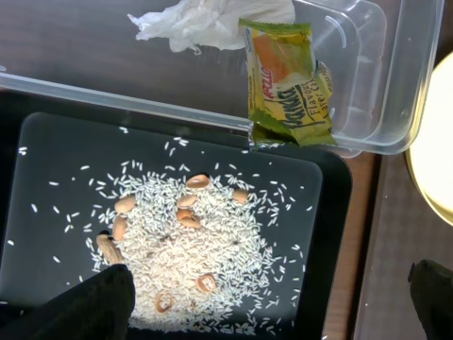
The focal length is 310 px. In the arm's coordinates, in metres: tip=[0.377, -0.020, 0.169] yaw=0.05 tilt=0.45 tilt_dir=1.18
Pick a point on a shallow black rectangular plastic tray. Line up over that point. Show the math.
Shallow black rectangular plastic tray: pixel (1, 109)
Going straight down, the gripper lands at: (227, 199)
Error right in the picture ≈ -0.157 m
Error up in the picture ≈ 0.069 m
Picture right, in the arm's axes = (cos(yaw), sin(yaw)) = (cos(0.05), sin(0.05)) = (0.999, 0.050)
Picture up, in the arm's axes = (-sin(yaw), cos(yaw)) = (-0.050, 0.999)
Move = error right × picture right + error up × picture up = -0.157 × (0.999, 0.050) + 0.069 × (-0.050, 0.999) = (-0.160, 0.061) m
Goal = tip + move = (0.377, -0.020) + (-0.160, 0.061) = (0.217, 0.041) m
Length of the move = √((-0.160)² + 0.061²) = 0.171 m
Already lined up (within 0.02 m)? 0.171 ≥ 0.02, so no
